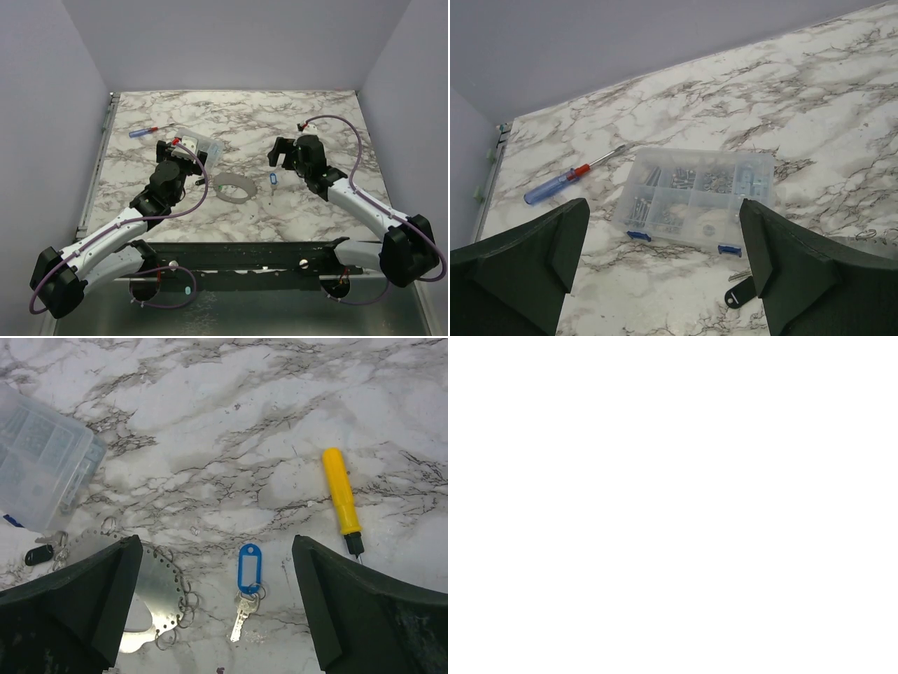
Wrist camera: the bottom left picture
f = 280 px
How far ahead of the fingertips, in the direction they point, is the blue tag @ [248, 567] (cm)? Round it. approximately 5 cm
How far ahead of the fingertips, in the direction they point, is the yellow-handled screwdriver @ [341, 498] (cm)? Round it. approximately 8 cm
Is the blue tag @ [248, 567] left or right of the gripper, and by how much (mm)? right: 28 mm
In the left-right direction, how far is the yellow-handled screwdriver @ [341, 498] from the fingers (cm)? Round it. right: 11 cm
